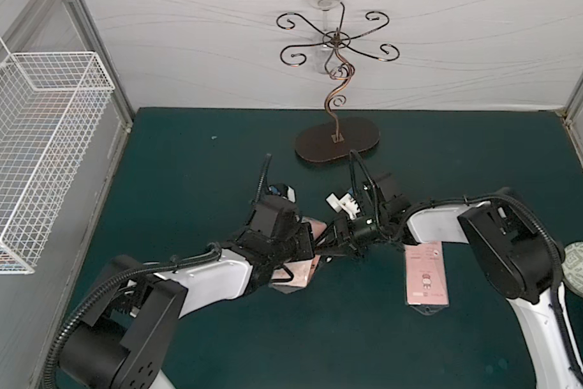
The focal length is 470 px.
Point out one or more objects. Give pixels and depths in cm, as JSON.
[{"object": "brown metal hook stand", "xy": [347, 139], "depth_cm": 116.8}]
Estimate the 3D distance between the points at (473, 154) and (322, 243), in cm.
46.0
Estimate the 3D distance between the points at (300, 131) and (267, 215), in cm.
47.1
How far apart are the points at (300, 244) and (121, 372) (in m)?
0.430
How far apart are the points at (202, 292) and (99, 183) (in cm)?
73.2
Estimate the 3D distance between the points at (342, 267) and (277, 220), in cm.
28.4
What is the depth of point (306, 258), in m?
0.845
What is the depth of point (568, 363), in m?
0.632
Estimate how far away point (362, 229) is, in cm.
91.5
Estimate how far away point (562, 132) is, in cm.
122.1
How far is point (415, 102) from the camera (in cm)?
123.6
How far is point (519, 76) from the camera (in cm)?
118.2
